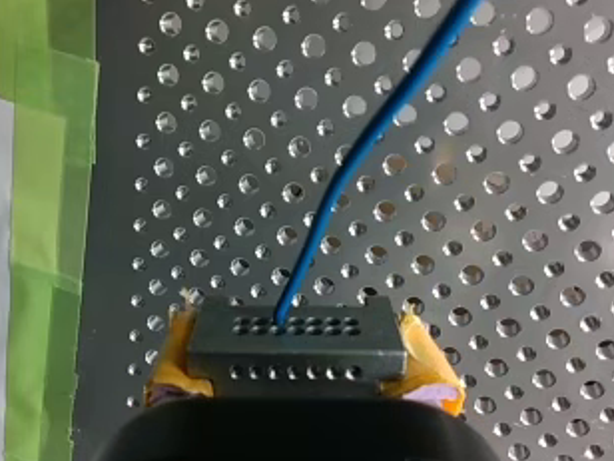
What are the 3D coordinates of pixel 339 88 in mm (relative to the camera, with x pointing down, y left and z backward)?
(-56, -13, -241)

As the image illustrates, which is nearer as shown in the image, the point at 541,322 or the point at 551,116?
the point at 551,116

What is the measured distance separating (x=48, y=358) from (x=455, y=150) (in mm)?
233

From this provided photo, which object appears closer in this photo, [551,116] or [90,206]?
[551,116]

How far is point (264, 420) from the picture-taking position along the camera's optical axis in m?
0.076

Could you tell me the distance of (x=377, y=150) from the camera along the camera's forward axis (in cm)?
24.6

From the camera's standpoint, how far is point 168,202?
272mm

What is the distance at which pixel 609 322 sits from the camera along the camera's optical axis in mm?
249

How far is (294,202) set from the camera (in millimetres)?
260

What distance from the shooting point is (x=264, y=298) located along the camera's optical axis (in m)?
0.278

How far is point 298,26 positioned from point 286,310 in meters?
0.150

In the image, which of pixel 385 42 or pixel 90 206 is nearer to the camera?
pixel 385 42

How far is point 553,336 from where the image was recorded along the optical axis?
0.259 m

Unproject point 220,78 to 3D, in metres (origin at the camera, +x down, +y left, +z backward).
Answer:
(-0.063, 0.036, -0.250)

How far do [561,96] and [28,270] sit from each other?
25.6 cm

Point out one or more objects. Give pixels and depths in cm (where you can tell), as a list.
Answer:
- dark connector [296, 342]: 11.2 cm
- blue cable [367, 150]

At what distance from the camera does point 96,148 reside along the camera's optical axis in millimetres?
272

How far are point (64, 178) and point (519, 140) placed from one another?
0.200 m
